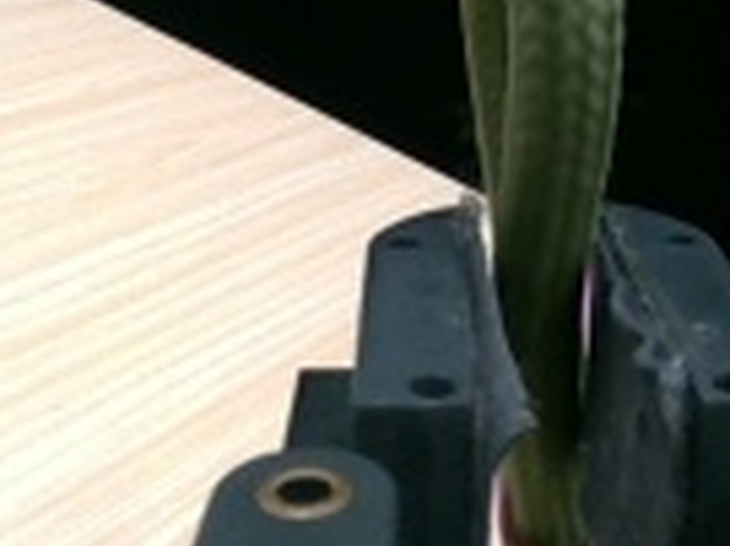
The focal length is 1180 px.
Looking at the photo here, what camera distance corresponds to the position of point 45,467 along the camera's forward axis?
13.04 inches

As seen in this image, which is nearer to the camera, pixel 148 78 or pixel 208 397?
pixel 208 397

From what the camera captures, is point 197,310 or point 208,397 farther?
point 197,310

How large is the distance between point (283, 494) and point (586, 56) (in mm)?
38

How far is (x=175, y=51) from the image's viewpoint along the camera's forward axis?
599 millimetres

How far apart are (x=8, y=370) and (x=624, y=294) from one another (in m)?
0.302

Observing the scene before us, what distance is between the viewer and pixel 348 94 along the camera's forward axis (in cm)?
122.9

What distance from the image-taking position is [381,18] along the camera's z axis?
1.170 metres

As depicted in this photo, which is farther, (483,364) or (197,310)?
(197,310)

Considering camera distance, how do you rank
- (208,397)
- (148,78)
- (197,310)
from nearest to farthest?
(208,397) → (197,310) → (148,78)

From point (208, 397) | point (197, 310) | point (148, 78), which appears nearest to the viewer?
point (208, 397)

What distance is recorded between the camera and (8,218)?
43.4cm

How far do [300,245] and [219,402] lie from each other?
0.349 ft

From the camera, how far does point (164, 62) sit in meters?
0.587

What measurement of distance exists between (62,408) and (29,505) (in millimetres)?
41

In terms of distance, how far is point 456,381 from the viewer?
8.0 cm

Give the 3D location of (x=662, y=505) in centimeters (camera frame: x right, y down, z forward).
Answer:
(2.0, 1.5, 7.8)

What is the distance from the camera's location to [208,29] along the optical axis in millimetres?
1329

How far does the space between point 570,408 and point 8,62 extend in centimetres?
50.2

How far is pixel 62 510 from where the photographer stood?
318 millimetres

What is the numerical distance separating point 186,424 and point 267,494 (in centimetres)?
29.3

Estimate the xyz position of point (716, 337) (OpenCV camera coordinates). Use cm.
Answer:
(2.5, 0.5, 8.3)

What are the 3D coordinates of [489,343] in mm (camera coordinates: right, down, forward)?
(9, 5, 86)
